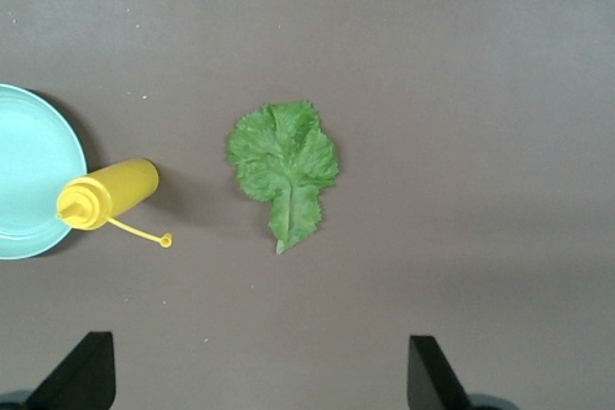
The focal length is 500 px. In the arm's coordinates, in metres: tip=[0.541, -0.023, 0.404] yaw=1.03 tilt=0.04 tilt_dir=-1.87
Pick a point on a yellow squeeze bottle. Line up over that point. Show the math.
Yellow squeeze bottle: at (92, 200)
Spot straight below the gripper: (299, 174)
Error right in the picture ≈ -0.172 m
Error up in the picture ≈ -0.002 m
Picture right, in the arm's axes = (cos(yaw), sin(yaw)) = (cos(1.03), sin(1.03)) = (0.515, 0.857)
Picture up, in the arm's axes = (-sin(yaw), cos(yaw)) = (-0.857, 0.515)
Move = error right · picture right + error up · picture up = -0.172 · (0.515, 0.857) + (-0.002) · (-0.857, 0.515) = (-0.087, -0.148) m
Target = tip + move = (0.541, -0.023) + (-0.087, -0.148) = (0.454, -0.171) m
Length of the move = √((-0.087)² + (-0.148)²) = 0.172 m
Already lined up (within 0.02 m)? 0.172 ≥ 0.02, so no
